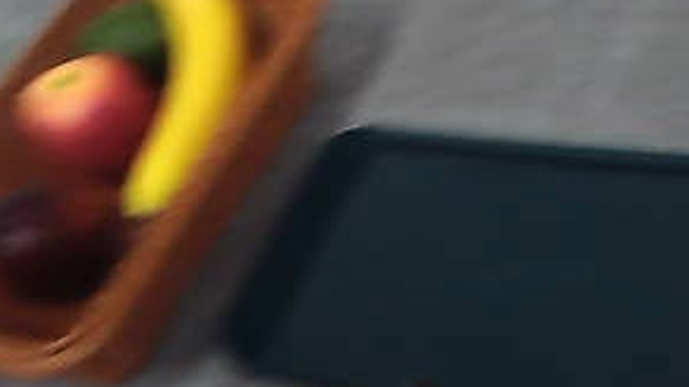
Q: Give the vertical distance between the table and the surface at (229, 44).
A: Roughly 5.5 centimetres.
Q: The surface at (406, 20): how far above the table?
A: Roughly 0.0 centimetres.
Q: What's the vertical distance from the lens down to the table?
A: Roughly 39.3 centimetres.
